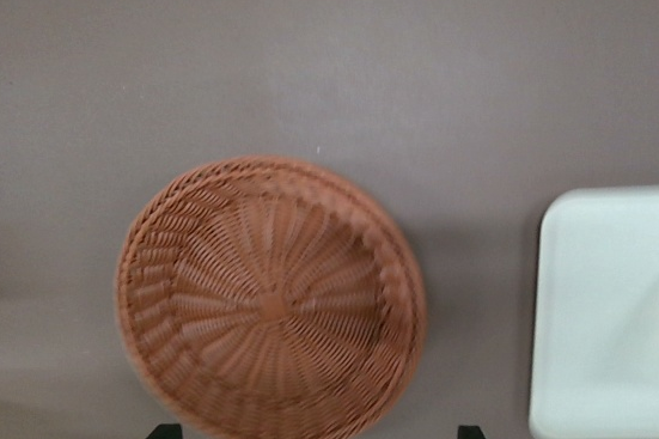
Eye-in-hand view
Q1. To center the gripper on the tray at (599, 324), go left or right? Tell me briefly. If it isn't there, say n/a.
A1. right

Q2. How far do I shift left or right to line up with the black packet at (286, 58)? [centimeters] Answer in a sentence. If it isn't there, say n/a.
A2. n/a

